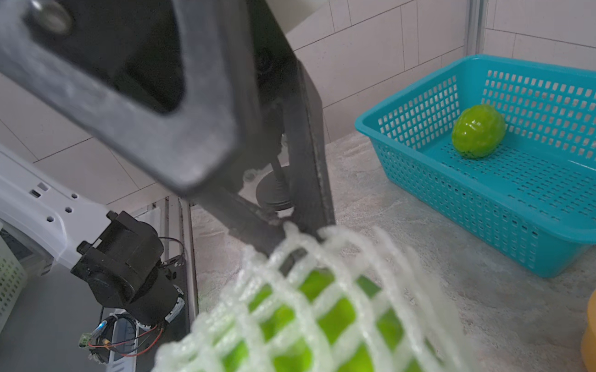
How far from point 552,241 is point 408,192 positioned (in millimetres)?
239

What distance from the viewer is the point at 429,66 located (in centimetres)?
75.0

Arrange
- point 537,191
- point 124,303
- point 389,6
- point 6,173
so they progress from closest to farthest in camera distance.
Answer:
point 6,173 < point 124,303 < point 537,191 < point 389,6

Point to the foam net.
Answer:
(370,252)

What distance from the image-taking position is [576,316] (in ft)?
0.909

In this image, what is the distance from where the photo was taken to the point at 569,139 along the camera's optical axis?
429mm

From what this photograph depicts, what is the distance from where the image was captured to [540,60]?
0.605m

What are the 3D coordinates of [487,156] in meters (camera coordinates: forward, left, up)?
(0.498, -0.314, 0.044)

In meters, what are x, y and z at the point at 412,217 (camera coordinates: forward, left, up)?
(0.450, -0.173, -0.046)

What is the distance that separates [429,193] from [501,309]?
0.561 feet

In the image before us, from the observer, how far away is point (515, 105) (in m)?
0.488

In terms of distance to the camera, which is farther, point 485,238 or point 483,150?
point 483,150

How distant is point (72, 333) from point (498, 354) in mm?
583

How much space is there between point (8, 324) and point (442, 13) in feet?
3.299

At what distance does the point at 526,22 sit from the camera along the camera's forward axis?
614 millimetres

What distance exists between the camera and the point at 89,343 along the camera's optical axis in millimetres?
408

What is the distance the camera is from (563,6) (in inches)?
21.40

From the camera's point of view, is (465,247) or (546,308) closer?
(546,308)
